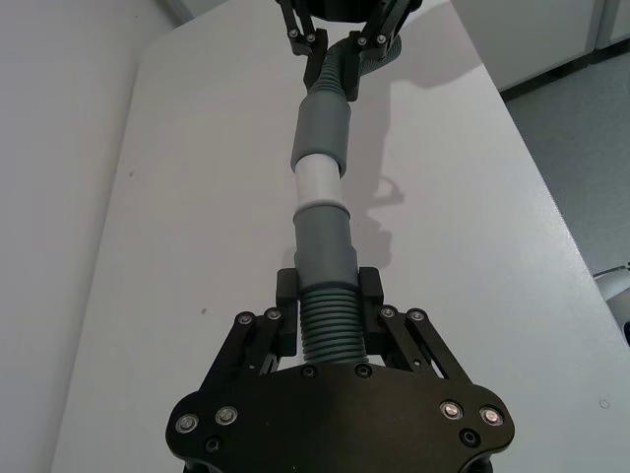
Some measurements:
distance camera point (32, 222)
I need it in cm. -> About 39.9 centimeters.
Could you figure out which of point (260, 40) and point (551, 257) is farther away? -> Point (260, 40), by depth.
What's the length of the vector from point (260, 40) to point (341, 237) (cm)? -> ~47.2 centimeters
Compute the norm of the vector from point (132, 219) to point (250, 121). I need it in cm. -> Approximately 17.6 centimeters.
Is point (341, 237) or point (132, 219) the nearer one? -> Point (341, 237) is closest.
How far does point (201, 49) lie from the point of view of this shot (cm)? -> 59.1 centimeters, roughly.
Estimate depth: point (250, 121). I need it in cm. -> It's 45.7 centimeters away.
